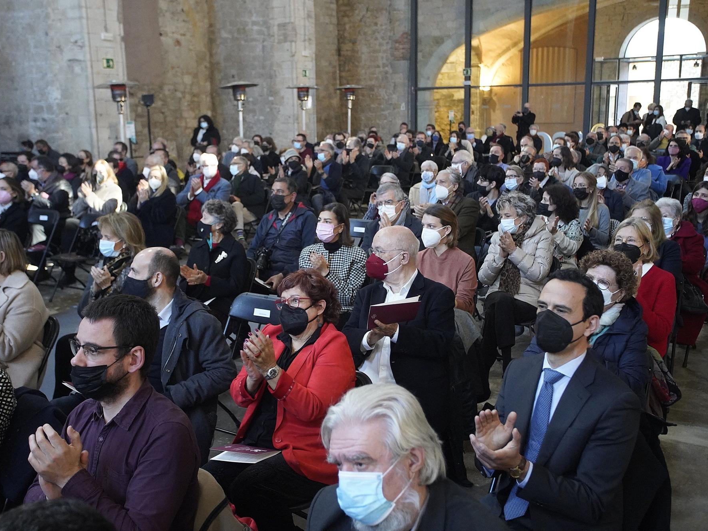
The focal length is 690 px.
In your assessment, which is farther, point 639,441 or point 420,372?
point 420,372

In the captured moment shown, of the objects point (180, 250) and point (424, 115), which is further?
point (424, 115)

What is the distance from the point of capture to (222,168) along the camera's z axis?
10172 millimetres

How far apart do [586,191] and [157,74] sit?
1215cm

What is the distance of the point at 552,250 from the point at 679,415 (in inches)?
50.2

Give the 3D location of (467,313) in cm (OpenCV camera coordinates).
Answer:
(60, 25, 371)

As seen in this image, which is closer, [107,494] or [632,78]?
[107,494]

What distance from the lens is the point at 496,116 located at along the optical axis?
19.6m

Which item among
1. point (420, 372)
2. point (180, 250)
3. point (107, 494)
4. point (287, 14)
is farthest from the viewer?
point (287, 14)

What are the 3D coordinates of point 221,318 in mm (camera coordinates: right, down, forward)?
(-907, 361, 4739)

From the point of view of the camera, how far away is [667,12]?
57.3 ft

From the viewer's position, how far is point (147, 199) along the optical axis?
289 inches

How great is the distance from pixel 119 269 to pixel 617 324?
9.60ft

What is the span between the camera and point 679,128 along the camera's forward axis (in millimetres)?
14173

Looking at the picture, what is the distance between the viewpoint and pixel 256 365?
101 inches

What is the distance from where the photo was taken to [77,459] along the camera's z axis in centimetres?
190

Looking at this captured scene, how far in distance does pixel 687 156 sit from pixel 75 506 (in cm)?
1011

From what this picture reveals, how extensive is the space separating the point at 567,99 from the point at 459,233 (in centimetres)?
1456

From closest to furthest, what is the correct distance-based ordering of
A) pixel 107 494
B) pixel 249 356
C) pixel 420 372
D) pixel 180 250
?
pixel 107 494, pixel 249 356, pixel 420 372, pixel 180 250

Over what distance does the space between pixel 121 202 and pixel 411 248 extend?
4.93 metres

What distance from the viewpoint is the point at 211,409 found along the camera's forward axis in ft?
10.1

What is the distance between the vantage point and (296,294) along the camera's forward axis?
2881 mm

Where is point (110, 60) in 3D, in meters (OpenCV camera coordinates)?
(-4.33, -3.65, 12.32)
